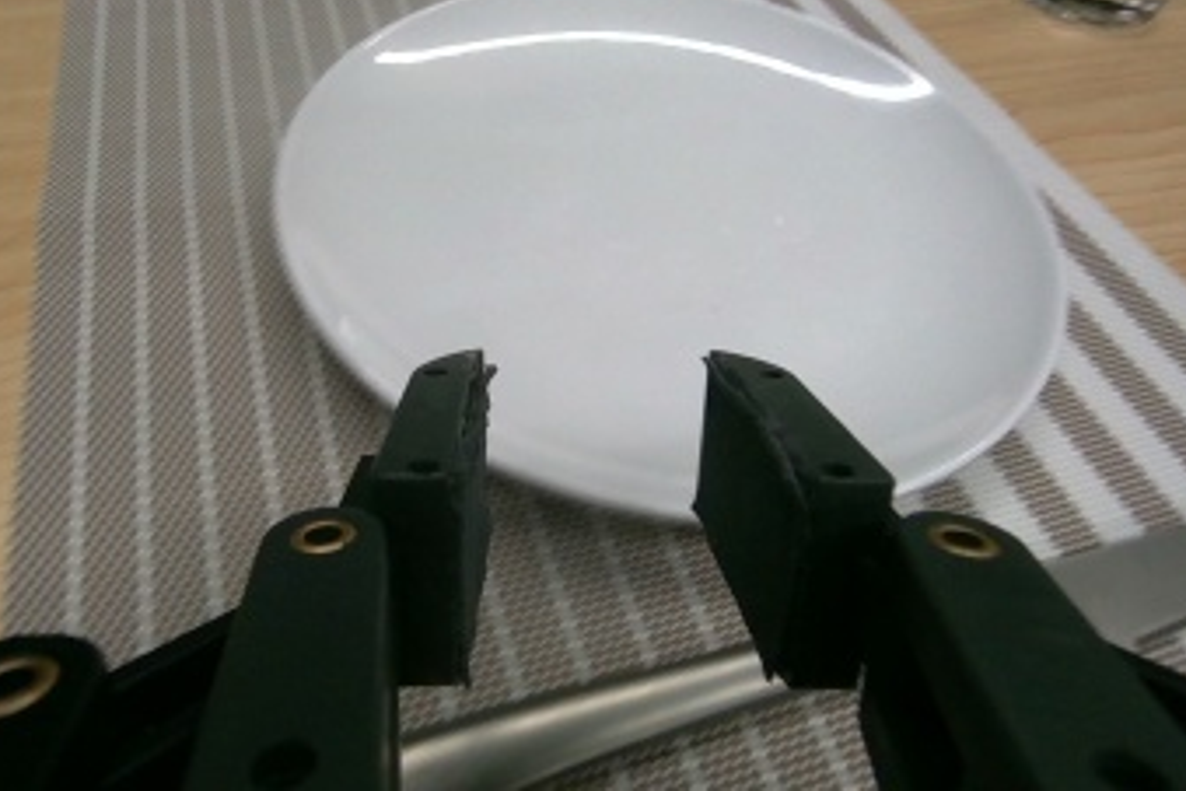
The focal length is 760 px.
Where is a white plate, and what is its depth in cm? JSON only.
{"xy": [620, 176], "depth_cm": 22.0}
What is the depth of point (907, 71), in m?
0.237
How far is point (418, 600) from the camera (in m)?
0.075
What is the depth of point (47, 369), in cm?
17.3
